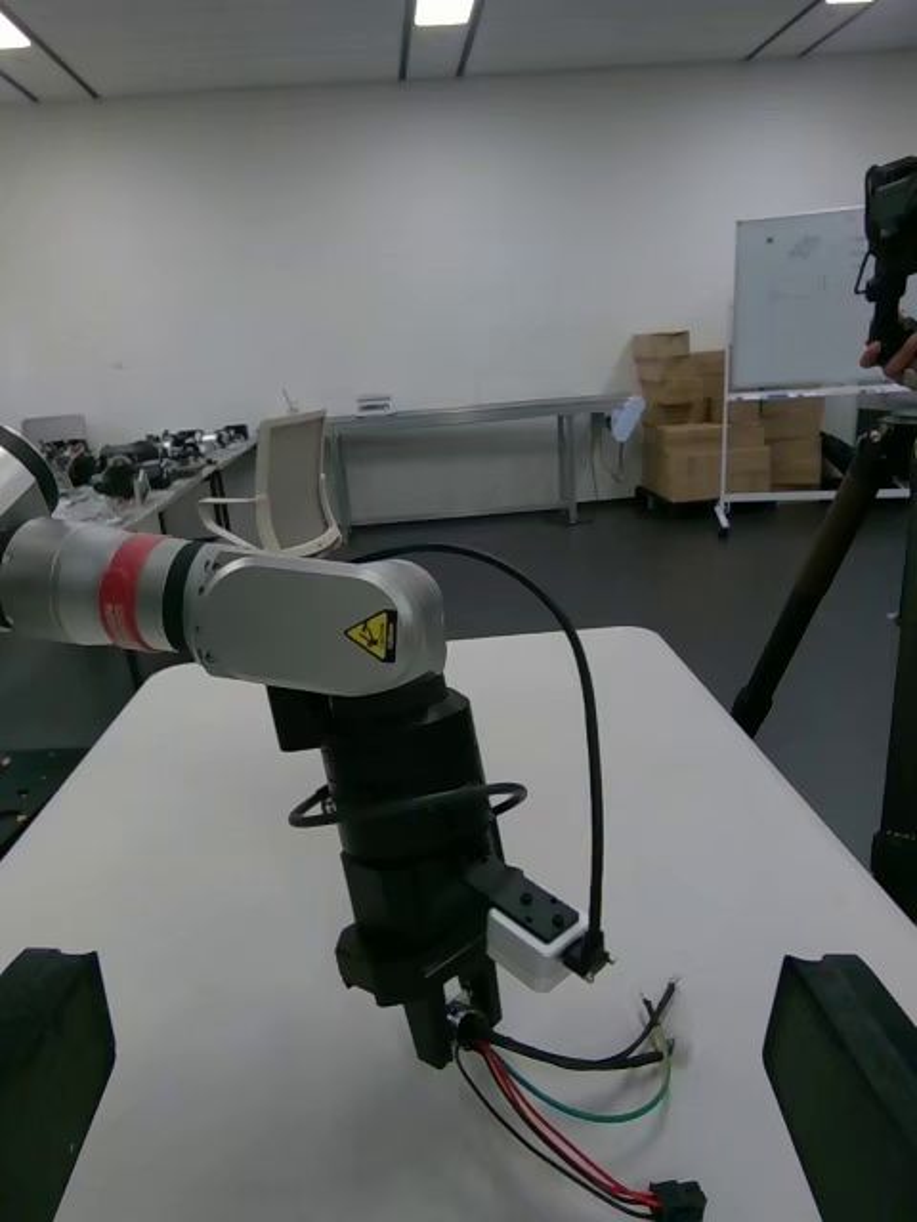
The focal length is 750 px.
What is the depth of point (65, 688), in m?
2.985
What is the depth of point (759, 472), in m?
4.503
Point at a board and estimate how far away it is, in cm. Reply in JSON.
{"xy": [797, 308], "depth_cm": 395.6}
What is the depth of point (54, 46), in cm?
373.2
